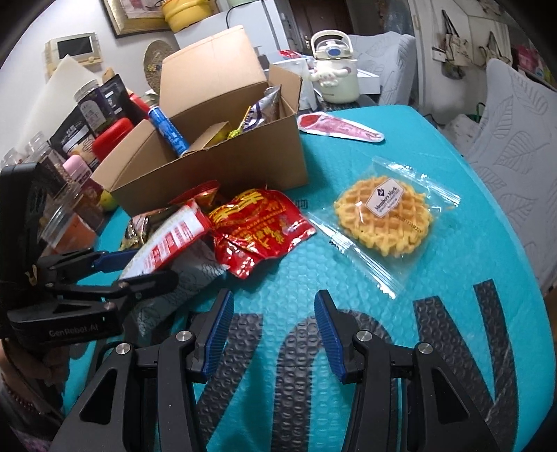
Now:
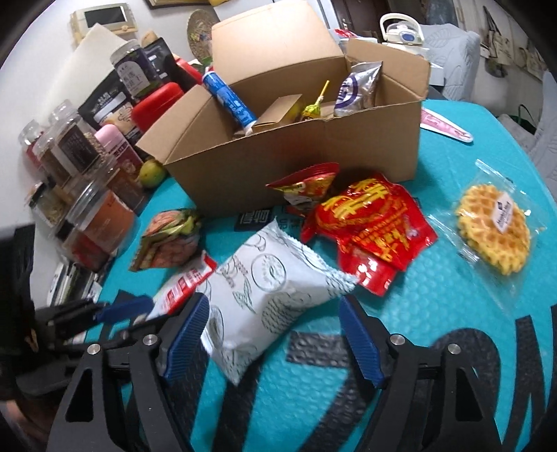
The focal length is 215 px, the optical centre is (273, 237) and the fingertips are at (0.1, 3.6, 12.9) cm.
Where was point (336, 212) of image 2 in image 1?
[215, 218]
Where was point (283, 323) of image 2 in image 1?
[180, 298]
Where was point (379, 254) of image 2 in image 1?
[247, 247]
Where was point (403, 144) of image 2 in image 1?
[289, 154]
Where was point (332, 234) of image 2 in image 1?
[212, 234]
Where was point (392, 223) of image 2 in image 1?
[263, 222]
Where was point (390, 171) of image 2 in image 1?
[282, 180]
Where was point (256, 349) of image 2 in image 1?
[157, 312]
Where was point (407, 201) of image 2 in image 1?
[286, 203]
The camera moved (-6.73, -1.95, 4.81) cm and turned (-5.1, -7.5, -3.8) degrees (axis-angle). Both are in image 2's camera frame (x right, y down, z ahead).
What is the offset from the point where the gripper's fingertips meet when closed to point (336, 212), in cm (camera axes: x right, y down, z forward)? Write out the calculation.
Same point in image 1: (215, 218)
Lens distortion: small
Corrected for the turn = (215, 218) rotated by (5.1, 7.5, 3.8) degrees = (246, 196)
Shift in x = 246 - 336 = -90 px
Pixels from centre = 246 - 273 = -27 px
Depth = (focal length * move right - pixels from centre * move ahead) / shift = (215 * (-6.73) - (-27) * 4.81) / (-90) = (-1446.95 - (-129.87)) / (-90) = -1317.08 / (-90) = 14.6 cm
Right of the camera ≈ 4.5 cm
Down from the camera ≈ -1.7 cm
From the fingertips = (right, down, depth) - fingertips = (4.5, -1.7, 14.6) - (0.1, 3.6, 12.9) = (4.4, -5.3, 1.7) cm
Between the fingers? no
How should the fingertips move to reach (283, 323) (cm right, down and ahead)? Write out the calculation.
Same point in image 1: (180, 298)
Lens distortion: too large to triangulate
Depth ≈ 12.6 cm
Right of the camera ≈ 0.6 cm
Down from the camera ≈ 5.3 cm
From the fingertips = (right, down, depth) - fingertips = (0.6, 5.3, 12.6) - (0.1, 3.6, 12.9) = (0.5, 1.7, -0.3) cm
Between the fingers? maybe
